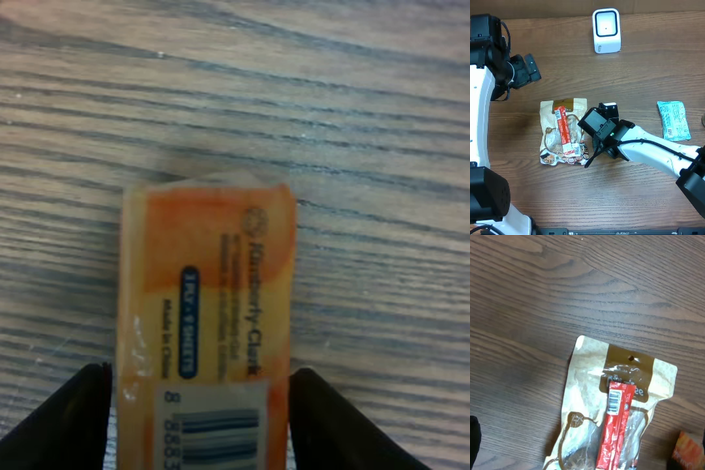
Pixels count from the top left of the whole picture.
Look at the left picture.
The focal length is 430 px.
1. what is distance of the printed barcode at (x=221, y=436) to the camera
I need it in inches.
3.0 inches.
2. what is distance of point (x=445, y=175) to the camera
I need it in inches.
4.3 inches.
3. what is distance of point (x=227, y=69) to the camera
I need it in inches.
4.2 inches.
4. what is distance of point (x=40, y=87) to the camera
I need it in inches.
4.2 inches.
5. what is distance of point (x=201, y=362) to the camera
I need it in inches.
3.0 inches.
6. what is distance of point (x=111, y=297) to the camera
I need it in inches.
4.3 inches.
